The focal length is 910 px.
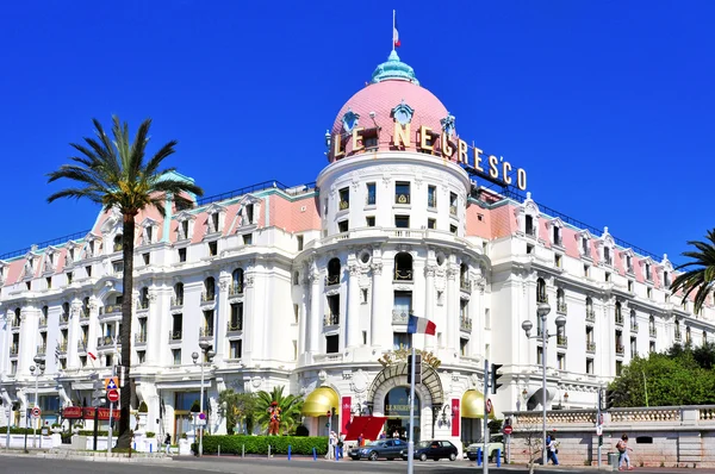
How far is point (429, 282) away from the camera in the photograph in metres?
67.0

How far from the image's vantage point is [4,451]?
50.5 meters

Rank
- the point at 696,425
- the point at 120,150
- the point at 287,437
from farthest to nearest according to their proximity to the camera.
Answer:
the point at 287,437, the point at 120,150, the point at 696,425

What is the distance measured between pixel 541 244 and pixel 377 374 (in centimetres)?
2080

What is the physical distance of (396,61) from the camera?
255 feet

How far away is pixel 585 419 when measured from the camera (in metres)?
44.9

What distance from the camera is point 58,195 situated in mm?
48562

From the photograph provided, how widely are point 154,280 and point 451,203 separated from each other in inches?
1075

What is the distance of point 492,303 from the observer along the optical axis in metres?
74.7

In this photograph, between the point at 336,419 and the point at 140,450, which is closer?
the point at 140,450

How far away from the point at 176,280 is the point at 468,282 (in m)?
25.8

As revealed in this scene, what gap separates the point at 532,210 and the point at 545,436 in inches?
1472

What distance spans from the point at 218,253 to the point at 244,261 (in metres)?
4.21

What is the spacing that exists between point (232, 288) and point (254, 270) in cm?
329

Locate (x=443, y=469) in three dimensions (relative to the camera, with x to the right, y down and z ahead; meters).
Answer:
(3.80, 10.24, 39.94)

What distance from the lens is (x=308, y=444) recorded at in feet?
191

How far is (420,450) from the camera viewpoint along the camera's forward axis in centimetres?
5472

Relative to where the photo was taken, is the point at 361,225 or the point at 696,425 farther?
the point at 361,225

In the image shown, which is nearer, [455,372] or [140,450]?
[140,450]

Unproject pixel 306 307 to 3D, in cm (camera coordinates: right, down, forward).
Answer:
(-400, 560, 7175)

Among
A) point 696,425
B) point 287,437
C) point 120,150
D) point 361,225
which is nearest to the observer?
point 696,425

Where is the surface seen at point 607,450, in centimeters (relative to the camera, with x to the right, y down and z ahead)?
(1186, 1016, 4319)

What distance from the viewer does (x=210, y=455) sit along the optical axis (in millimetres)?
58250
